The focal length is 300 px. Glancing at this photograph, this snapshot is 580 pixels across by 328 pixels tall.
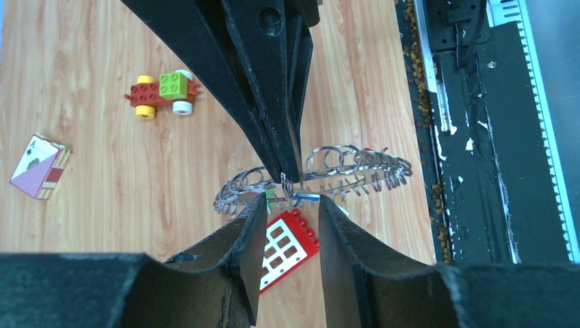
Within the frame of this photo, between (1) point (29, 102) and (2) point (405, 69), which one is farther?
(1) point (29, 102)

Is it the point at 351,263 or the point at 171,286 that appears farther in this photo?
the point at 351,263

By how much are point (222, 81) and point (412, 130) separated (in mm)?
323

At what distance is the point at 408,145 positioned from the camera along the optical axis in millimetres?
379

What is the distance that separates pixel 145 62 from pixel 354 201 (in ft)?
1.311

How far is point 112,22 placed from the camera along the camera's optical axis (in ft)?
1.664

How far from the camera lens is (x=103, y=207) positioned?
18.05 inches

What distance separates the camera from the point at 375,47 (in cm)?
40.7

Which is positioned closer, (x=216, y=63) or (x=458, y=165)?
(x=216, y=63)

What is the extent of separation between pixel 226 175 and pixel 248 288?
0.351 metres

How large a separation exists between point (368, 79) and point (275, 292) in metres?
0.311

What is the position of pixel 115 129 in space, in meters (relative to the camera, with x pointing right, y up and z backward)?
(-0.291, 0.061, -0.474)

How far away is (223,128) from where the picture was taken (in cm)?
43.5

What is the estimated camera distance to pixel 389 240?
0.369 metres

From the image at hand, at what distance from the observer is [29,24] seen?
1.789ft

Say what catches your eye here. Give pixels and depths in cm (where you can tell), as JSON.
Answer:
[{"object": "red brick", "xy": [284, 249], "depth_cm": 35.9}, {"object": "keyring", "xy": [373, 167]}, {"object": "table", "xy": [102, 225], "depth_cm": 45.4}]

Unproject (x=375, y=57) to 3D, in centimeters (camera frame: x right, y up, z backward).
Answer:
(11.1, 15.0, -40.5)

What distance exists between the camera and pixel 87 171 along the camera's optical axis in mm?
474
